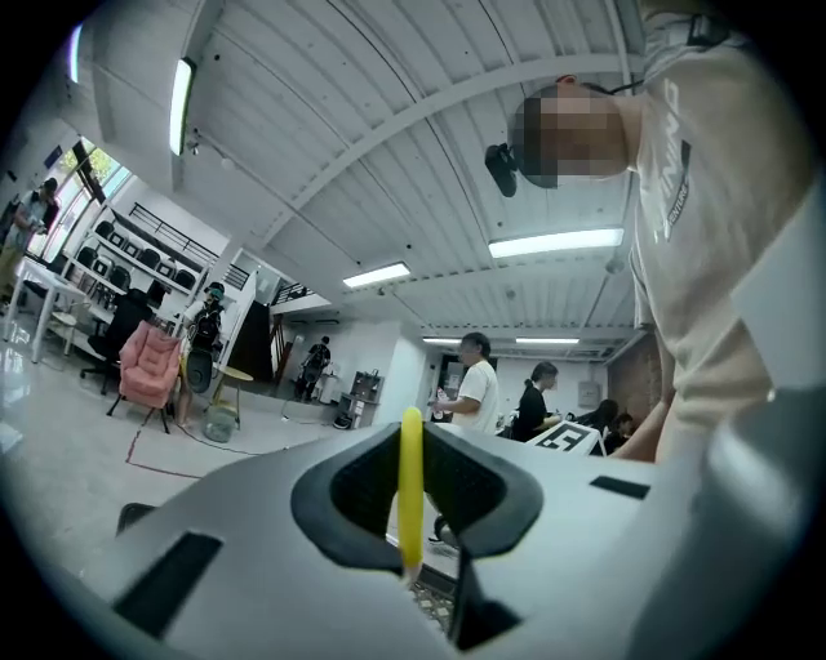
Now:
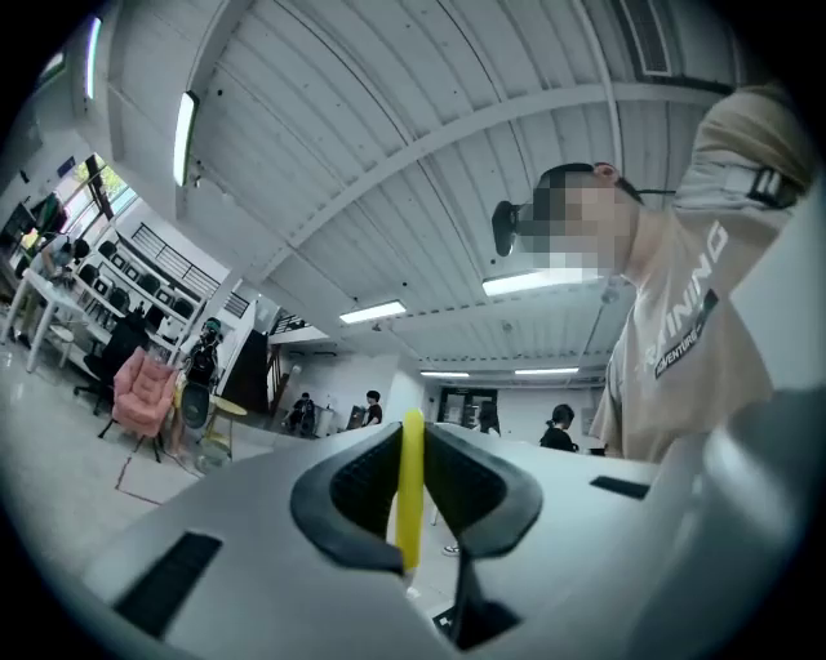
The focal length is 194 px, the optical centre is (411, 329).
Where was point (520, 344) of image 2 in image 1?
[522, 312]
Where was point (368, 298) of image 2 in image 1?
[371, 261]
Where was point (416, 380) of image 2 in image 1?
[418, 347]
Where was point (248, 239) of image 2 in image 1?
[248, 205]
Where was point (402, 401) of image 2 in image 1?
[403, 368]
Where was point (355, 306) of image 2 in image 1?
[358, 270]
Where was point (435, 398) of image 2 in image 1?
[436, 366]
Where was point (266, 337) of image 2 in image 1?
[268, 307]
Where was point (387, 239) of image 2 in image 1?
[392, 199]
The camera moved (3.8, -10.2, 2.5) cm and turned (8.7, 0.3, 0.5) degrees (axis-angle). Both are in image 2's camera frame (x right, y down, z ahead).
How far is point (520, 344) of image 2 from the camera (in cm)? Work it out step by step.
Match in image 1: (522, 312)
Lens distortion: too large to triangulate
Depth: about 326.2 cm
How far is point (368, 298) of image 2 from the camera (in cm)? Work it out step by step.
Match in image 1: (371, 261)
Lens distortion: small
With the camera's turn undone = (371, 261) rotated by (-8.7, -0.3, -0.5) degrees = (371, 293)
Parallax in y = 293 - 298 = -5 px, too small to triangulate
Depth: about 303.2 cm
